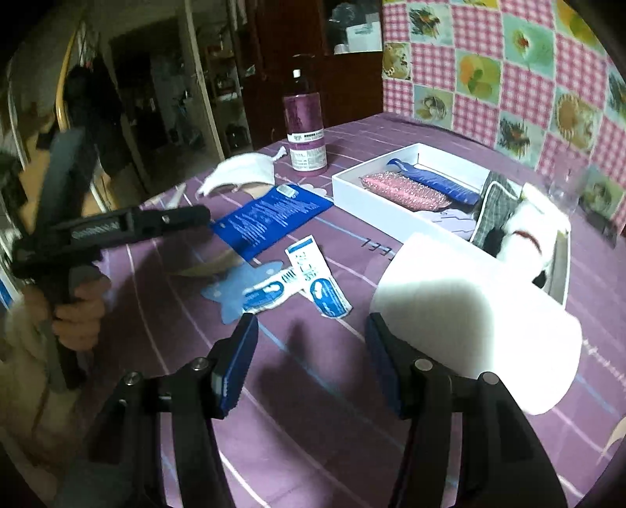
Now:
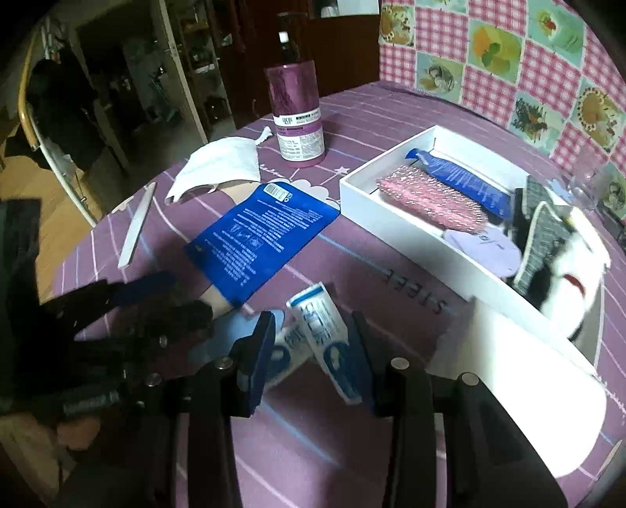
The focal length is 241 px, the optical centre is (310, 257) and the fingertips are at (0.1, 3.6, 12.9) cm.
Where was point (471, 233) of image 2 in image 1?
[434, 211]
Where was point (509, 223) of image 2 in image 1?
[475, 210]
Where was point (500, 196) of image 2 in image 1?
[469, 193]
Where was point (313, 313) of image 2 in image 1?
[304, 259]
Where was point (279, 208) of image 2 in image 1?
[287, 201]
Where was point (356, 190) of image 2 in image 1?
[343, 182]
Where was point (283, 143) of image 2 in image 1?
[294, 157]
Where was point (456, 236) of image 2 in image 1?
[423, 213]
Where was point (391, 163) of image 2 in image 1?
[376, 168]
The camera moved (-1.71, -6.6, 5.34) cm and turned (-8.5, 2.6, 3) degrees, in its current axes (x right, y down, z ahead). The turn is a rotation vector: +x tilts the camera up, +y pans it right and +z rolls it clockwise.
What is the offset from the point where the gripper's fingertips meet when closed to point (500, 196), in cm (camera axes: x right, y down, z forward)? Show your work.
Match in image 1: (469, 193)
Lens distortion: large, but it has little effect on this depth
Without the rotation = (469, 193) rotated by (8.5, -2.6, -3) degrees = (457, 147)
Parallax in y = 147 - 196 = -49 px
Pixels from centre = 147 - 257 = -110 px
Depth = (focal length * move down - pixels from centre * move ahead) / parallax = (241 * (-6.6) - (-110) * 5.34) / (-49) = (-1590.6 - (-587.4)) / (-49) = -1003.2 / (-49) = 20.5 cm
Right of the camera ~ 21.8 cm
Down from the camera ~ -7.0 cm
From the fingertips = (right, down, depth) - fingertips = (21.8, -7.0, 20.5) - (0.1, 3.6, 12.9) = (21.7, -10.6, 7.6) cm
Would closing now pinch that exact spot? no
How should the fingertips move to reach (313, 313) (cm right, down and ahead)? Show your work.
Match in image 1: (304, 259)
Lens distortion: small
Without the rotation = (304, 259) rotated by (8.5, -2.6, -3) degrees = (292, 224)
Parallax in y = 224 - 313 = -89 px
Pixels from centre = 224 - 257 = -33 px
Depth = (focal length * move down - pixels from centre * move ahead) / parallax = (241 * (-6.6) - (-33) * 5.34) / (-89) = (-1590.6 - (-176.22)) / (-89) = -1414.38 / (-89) = 15.9 cm
Right of the camera = (x - centre x) * depth / focal length = (313 - 310) * 15.9 / 241 = 0.2 cm
Down from the camera = (y - centre y) * depth / focal length = (313 - 257) * 15.9 / 241 = 3.7 cm
From the fingertips = (right, down, depth) - fingertips = (0.2, 3.7, 15.9) - (0.1, 3.6, 12.9) = (0.1, 0.1, 3.0) cm
Would closing now pinch that exact spot? no
